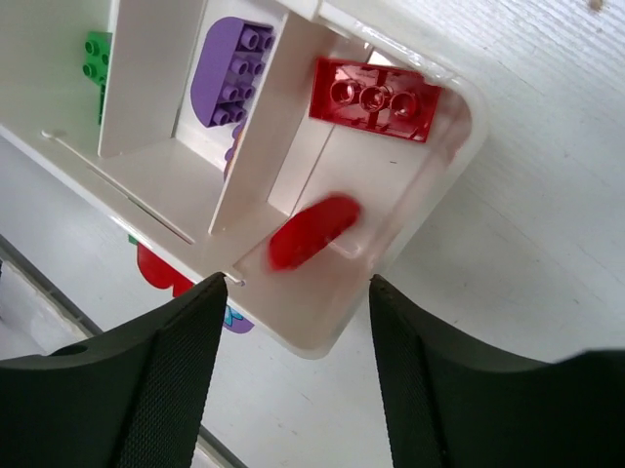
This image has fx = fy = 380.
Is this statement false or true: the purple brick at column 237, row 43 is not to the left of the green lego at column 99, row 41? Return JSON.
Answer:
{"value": "true"}
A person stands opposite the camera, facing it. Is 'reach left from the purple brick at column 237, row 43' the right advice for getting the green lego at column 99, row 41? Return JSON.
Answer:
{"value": "no"}
